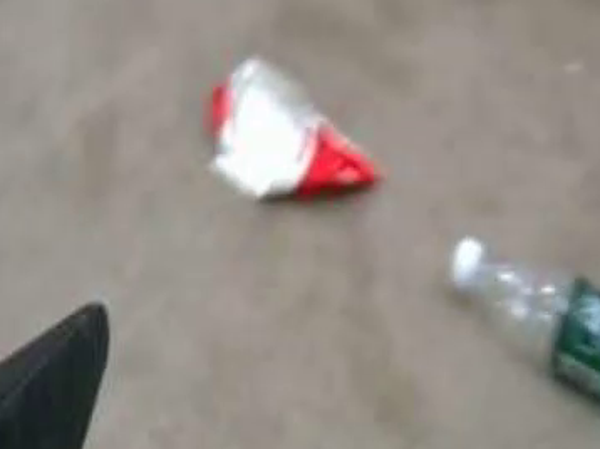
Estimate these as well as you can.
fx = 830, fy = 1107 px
The estimated length of the red-and-white packet is thirteen centimetres.
The depth at the red-and-white packet is seventy-three centimetres.
